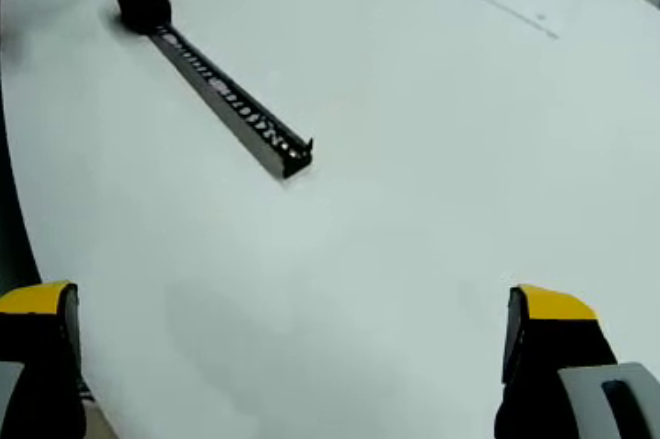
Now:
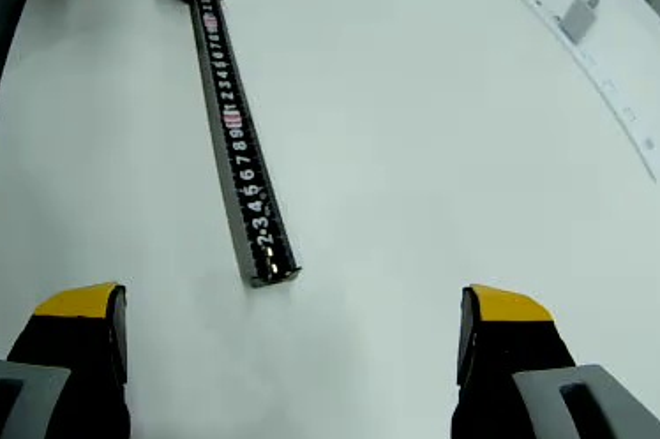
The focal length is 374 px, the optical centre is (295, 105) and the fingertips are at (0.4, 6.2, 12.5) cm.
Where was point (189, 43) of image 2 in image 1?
[159, 58]
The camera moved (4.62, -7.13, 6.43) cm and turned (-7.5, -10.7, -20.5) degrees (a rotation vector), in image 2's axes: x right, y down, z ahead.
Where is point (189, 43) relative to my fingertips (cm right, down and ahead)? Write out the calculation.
In image 1: (159, 58)
Lens distortion: small
With the camera's turn undone = (159, 58) rotated by (7.5, 10.7, 20.5) degrees = (262, -21)
Parallax in x = 262 - 189 = 73 px
Pixels from centre = 262 - 295 = -33 px
Depth = (focal length * move right - pixels from centre * move ahead) / parallax = (374 * 4.62 - (-33) * 6.43) / 73 = (1727.88 - (-212.19)) / 73 = 1940.07 / 73 = 26.6 cm
Right of the camera: about -7.8 cm
Down from the camera: about -4.6 cm
From the fingertips = (right, down, depth) - fingertips = (-7.8, -4.6, 26.6) - (0.4, 6.2, 12.5) = (-8.2, -10.8, 14.1) cm
Between the fingers? no
